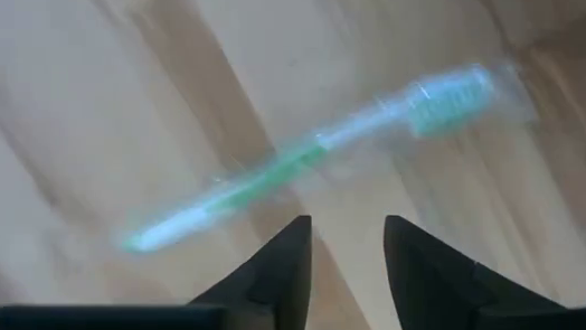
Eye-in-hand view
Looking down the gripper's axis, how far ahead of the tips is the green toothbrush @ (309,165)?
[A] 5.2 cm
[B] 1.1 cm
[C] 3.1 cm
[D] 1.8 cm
A
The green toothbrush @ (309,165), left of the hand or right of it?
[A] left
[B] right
A
